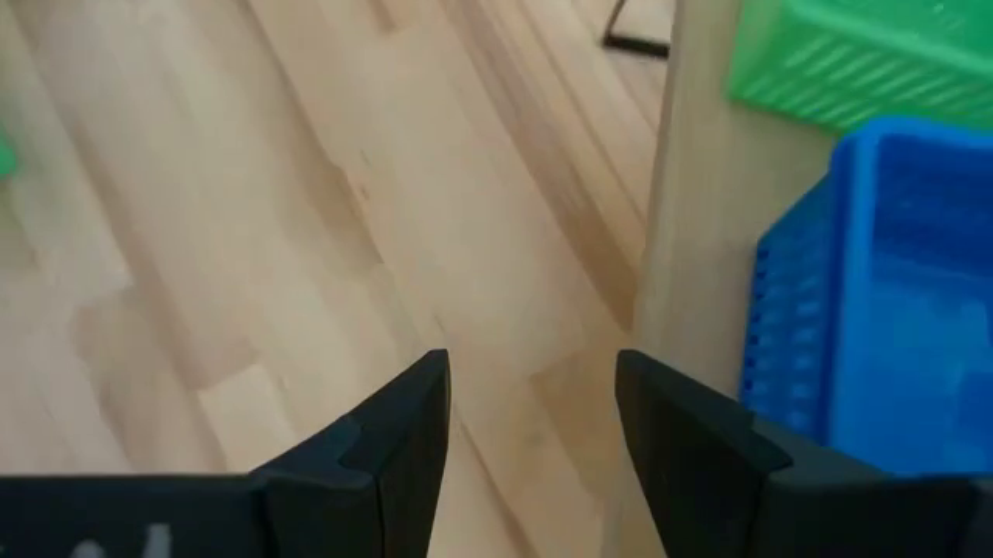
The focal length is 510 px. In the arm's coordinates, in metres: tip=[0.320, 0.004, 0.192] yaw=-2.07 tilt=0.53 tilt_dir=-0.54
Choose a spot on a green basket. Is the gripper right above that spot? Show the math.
Green basket: pixel (843, 61)
Spot straight below the gripper: (501, 368)
Gap right in the image ≈ 0.086 m
Gap up in the image ≈ 0.082 m
Image right, in the arm's axes = (cos(yaw), sin(yaw)) = (cos(-2.07), sin(-2.07)) = (-0.479, -0.878)
Image up, in the arm's axes = (-sin(yaw), cos(yaw)) = (0.878, -0.479)
Move = gap right × image right + gap up × image up = 0.086 × (-0.479, -0.878) + 0.082 × (0.878, -0.479) = (0.031, -0.115) m
Target = tip + move = (0.320, 0.004) + (0.031, -0.115) = (0.351, -0.111) m
Length of the move = √(0.031² + (-0.115)²) = 0.119 m
Lined up (within 0.02 m)? 0.119 ≥ 0.02, so no
